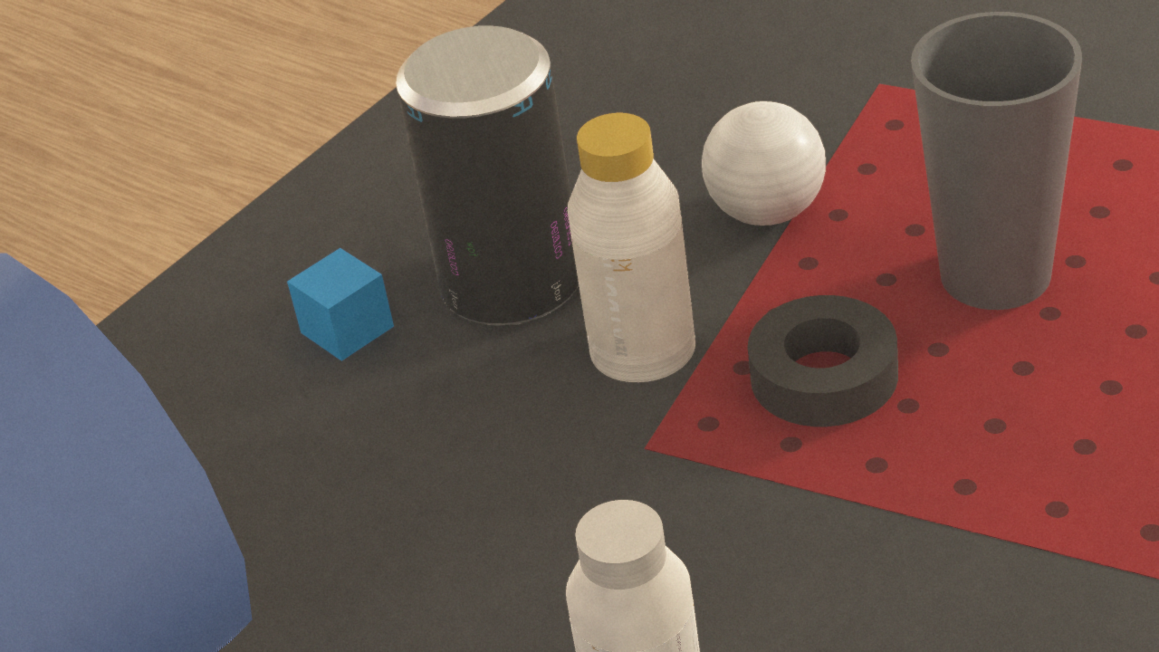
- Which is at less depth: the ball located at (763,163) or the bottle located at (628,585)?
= bottle
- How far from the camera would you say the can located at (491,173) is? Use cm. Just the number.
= 91.8
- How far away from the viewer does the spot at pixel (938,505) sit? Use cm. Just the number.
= 85.9
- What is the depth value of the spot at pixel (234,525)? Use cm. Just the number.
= 90.0
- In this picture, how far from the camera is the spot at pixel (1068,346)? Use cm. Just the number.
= 92.1
